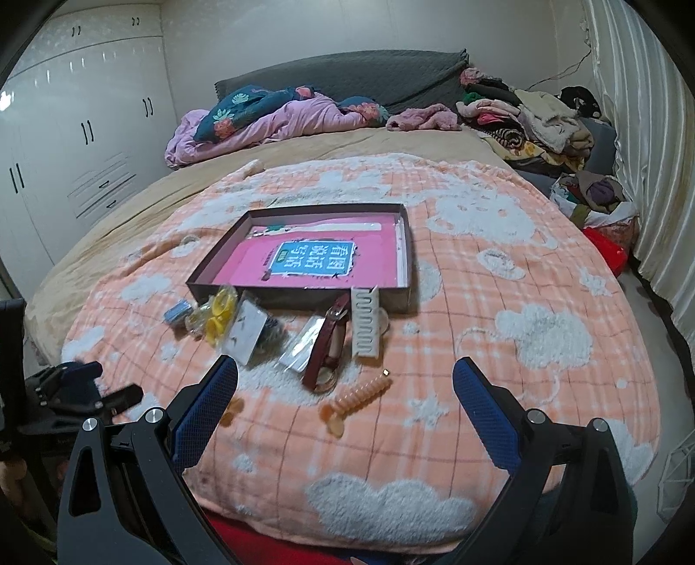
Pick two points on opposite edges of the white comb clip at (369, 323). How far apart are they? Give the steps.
True size ≈ 6.9 cm
Endpoints: (369, 289), (370, 357)
Size in pixels = √((370 - 369)² + (357 - 289)²) = 68 px
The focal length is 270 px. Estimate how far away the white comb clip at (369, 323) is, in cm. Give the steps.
Depth = focal length × true size / size in pixels = 270 × 6.9 / 68 = 27.4 cm
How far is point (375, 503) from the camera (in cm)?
17.1
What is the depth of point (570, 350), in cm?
22.8
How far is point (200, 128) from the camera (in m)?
1.266
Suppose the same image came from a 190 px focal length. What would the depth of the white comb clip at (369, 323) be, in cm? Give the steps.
Depth = focal length × true size / size in pixels = 190 × 6.9 / 68 = 19.3 cm
